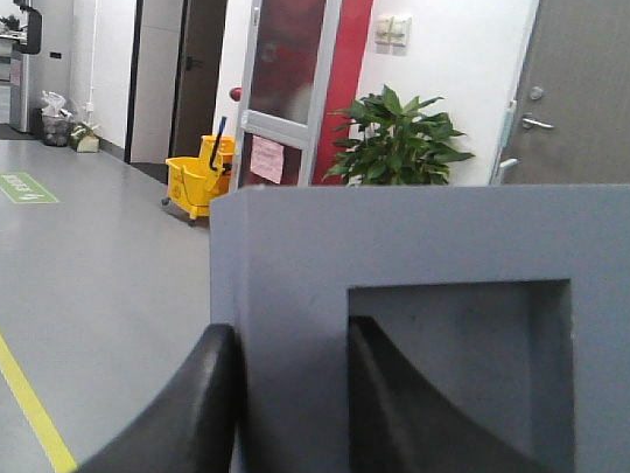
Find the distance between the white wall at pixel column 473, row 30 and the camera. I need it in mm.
2453 millimetres
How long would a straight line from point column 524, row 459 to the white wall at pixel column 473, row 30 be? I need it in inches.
103 inches
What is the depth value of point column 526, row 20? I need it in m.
2.29 metres
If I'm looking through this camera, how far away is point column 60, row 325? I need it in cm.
214 centimetres
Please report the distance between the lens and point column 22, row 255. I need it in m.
2.68 metres
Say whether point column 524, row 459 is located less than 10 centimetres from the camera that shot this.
Yep
